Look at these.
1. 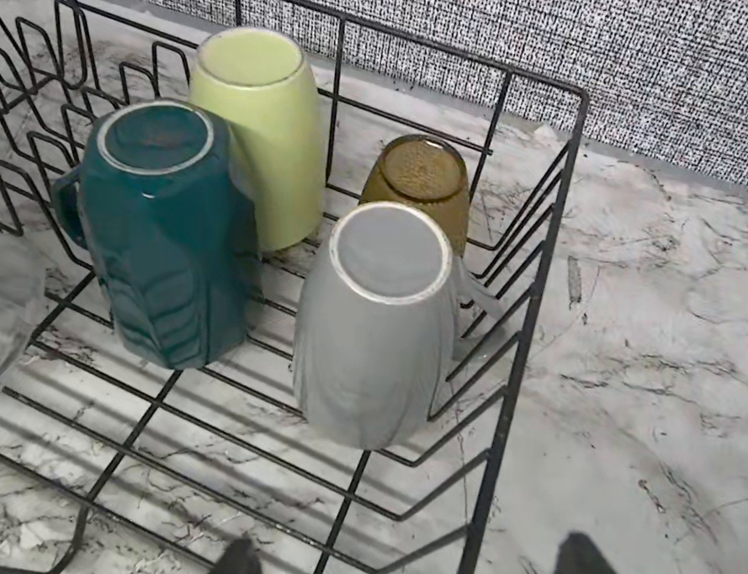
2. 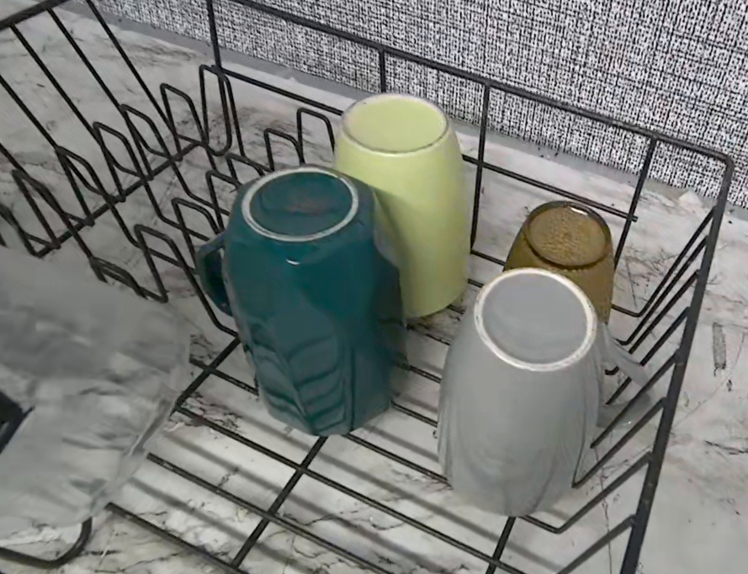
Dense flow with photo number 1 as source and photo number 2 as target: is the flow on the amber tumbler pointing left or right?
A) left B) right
B)
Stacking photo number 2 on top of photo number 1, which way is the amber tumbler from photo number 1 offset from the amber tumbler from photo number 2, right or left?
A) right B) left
B)
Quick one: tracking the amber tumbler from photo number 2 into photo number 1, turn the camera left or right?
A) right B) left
B)
